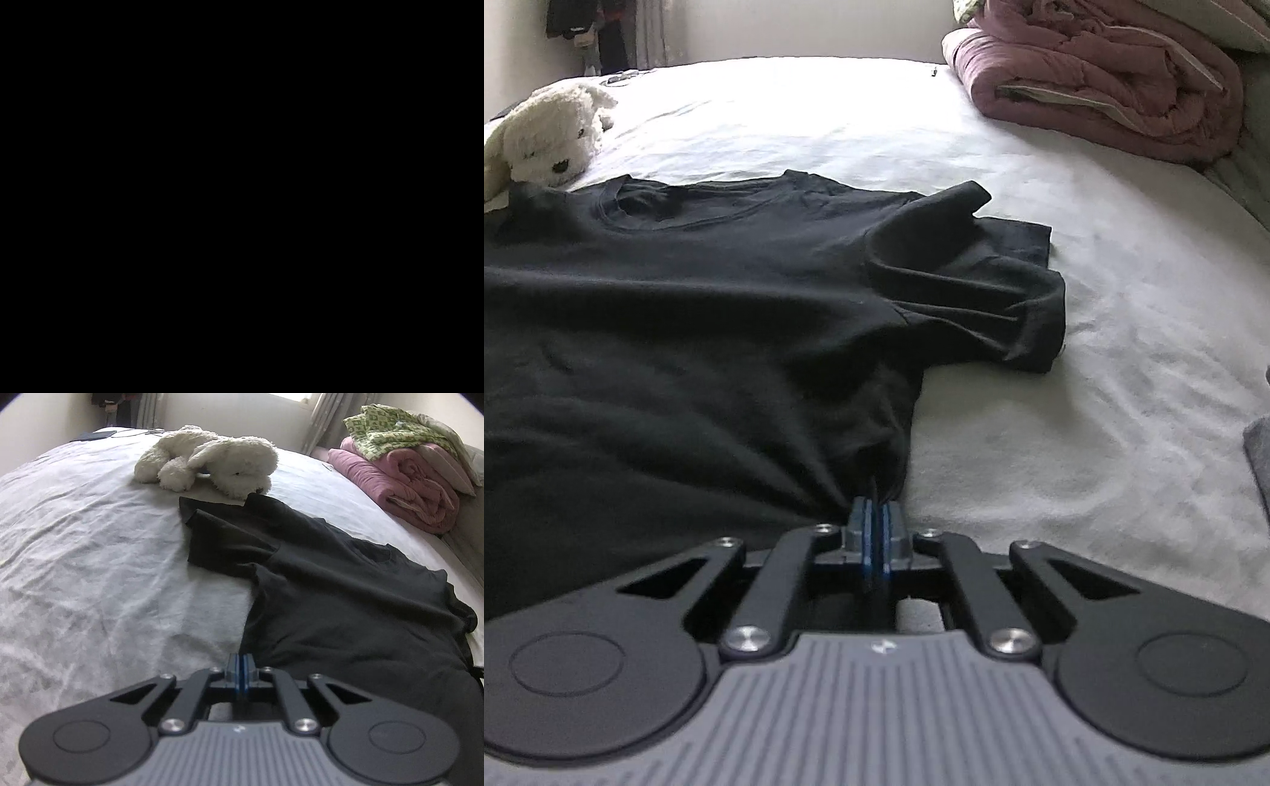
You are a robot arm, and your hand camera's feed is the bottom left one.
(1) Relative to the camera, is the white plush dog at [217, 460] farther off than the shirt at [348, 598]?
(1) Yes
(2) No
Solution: 1
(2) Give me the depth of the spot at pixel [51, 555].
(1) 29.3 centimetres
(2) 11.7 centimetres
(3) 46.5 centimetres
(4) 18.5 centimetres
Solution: 4
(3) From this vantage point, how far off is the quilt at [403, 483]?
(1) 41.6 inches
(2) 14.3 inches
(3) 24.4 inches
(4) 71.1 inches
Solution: 3
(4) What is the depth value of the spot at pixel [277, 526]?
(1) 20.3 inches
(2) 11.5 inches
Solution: 2
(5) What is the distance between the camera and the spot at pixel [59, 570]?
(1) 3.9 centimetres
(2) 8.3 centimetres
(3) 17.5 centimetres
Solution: 3
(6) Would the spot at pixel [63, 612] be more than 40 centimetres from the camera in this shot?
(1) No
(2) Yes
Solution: 1
